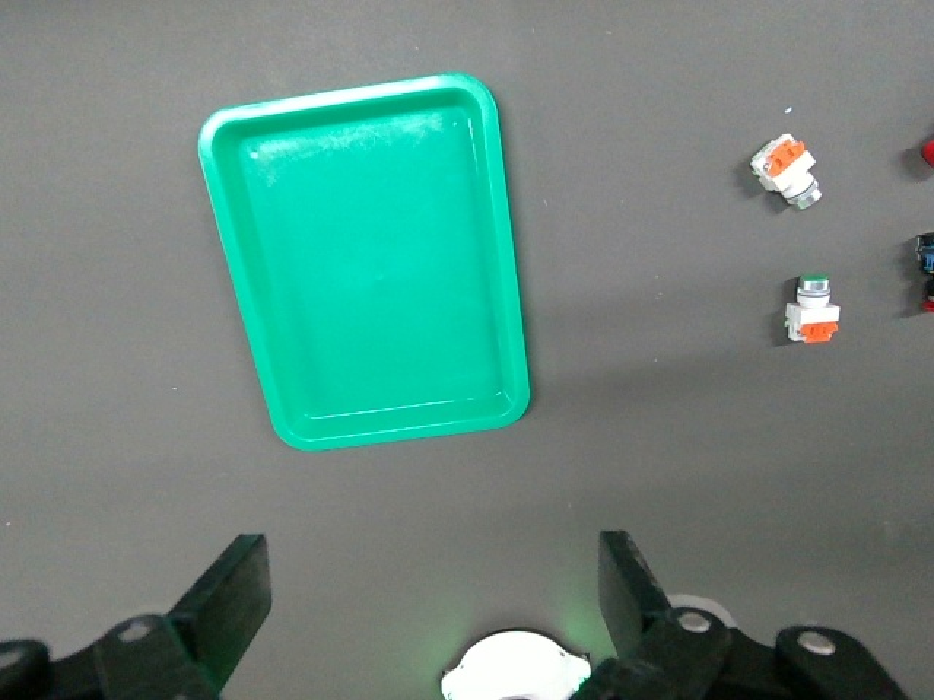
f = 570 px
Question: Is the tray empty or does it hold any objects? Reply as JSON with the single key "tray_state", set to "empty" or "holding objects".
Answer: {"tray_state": "empty"}

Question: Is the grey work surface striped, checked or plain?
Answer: Plain, with a few specks

Question: Grasp planning: width of the green tray at pixel column 381, row 263? Answer in a sentence.
Answer: For the green tray at pixel column 381, row 263, the width is 26.9 cm.

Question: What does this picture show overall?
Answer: A robot gripper's dark fingers are seen over a grey surface holding a green tray, with small white-and-orange parts to the right and a few other small items at the right edge.

